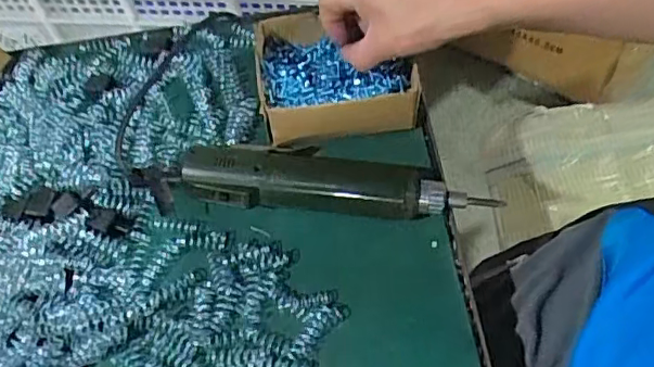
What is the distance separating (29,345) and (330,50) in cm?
31.8

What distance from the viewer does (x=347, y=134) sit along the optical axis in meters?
0.497

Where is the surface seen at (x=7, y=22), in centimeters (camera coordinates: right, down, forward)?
(-48.2, -24.3, 92.9)

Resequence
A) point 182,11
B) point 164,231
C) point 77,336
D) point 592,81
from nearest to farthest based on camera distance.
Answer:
1. point 77,336
2. point 164,231
3. point 182,11
4. point 592,81

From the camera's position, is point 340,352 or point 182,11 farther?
point 182,11

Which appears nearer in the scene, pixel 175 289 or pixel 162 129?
pixel 175 289

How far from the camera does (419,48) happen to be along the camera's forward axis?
454mm

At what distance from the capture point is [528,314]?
469 mm

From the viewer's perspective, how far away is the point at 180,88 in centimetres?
54.4

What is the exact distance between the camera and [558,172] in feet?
2.106

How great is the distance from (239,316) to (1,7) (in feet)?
2.338

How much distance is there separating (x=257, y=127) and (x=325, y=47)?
0.091 m

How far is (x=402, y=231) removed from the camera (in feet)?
1.529

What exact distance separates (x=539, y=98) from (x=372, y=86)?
95.8cm

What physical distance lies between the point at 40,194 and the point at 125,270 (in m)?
0.099

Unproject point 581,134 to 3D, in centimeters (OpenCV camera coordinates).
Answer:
(27.9, -5.4, 66.0)

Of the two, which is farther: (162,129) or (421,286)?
(162,129)

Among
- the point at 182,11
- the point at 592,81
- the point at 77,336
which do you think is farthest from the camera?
the point at 592,81

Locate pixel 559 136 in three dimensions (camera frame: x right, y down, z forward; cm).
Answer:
(25.4, -5.2, 66.0)

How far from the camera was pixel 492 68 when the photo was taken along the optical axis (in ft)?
4.438

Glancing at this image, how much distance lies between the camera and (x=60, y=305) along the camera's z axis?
0.438 m

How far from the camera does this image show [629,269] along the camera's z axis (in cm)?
43.2

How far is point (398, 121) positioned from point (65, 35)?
2.162 ft
